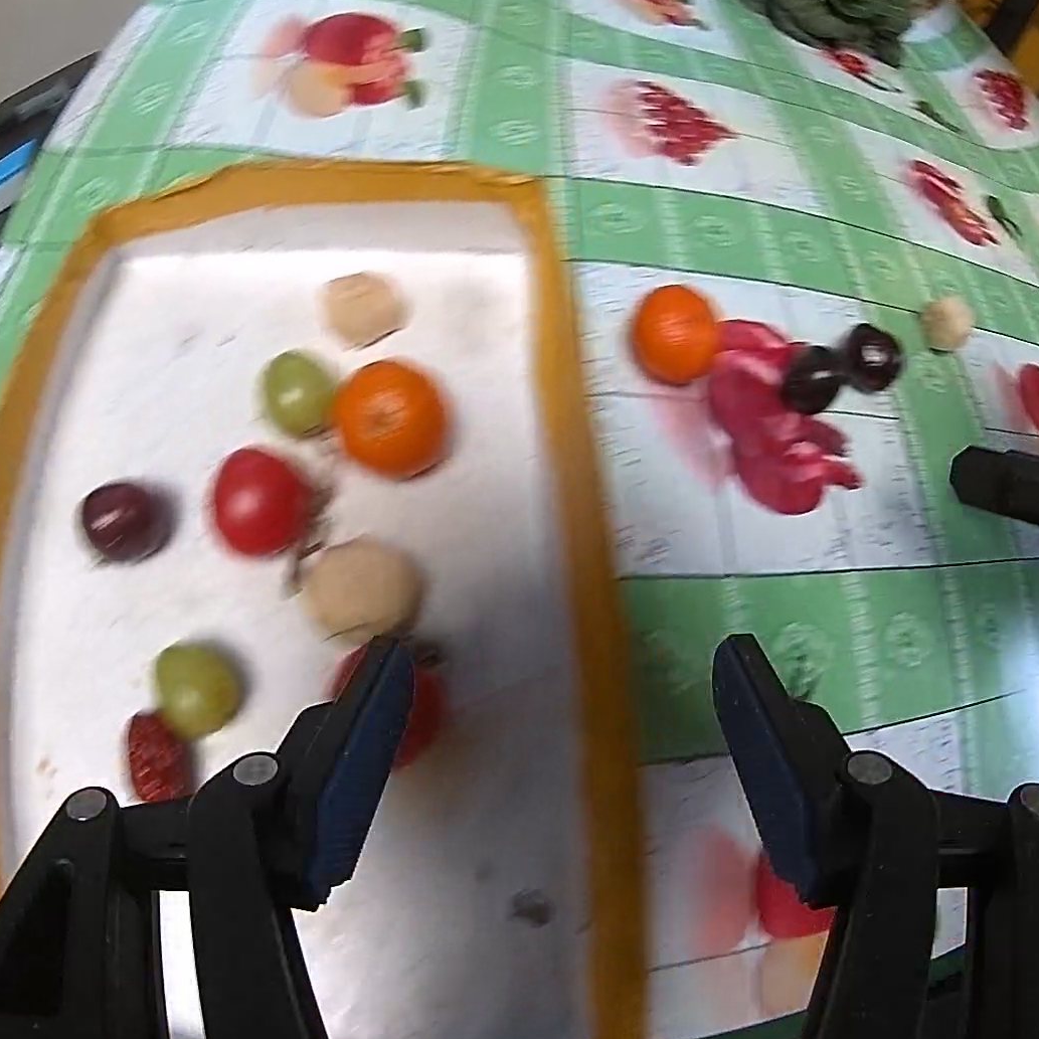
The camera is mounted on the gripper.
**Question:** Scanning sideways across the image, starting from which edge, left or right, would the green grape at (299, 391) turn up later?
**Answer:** Right

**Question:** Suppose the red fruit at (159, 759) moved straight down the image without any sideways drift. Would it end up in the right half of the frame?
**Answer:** No

